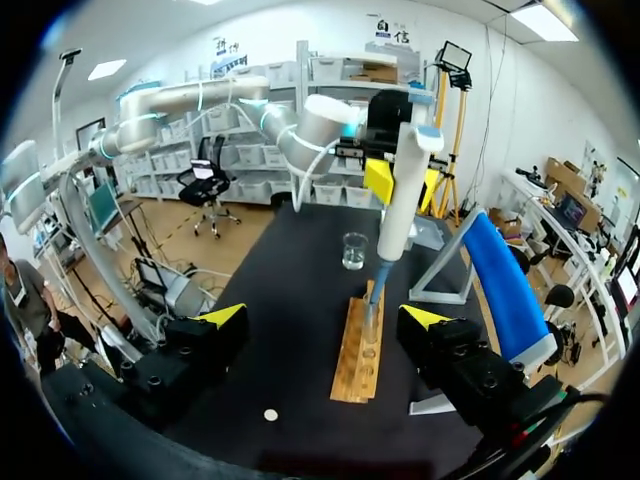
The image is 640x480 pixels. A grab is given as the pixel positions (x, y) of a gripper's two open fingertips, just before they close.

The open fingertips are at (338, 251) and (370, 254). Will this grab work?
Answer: Yes

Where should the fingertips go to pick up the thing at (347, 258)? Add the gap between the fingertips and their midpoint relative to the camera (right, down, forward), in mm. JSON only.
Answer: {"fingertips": [[339, 247], [370, 251]], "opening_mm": 85, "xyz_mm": [82, 43, 560]}

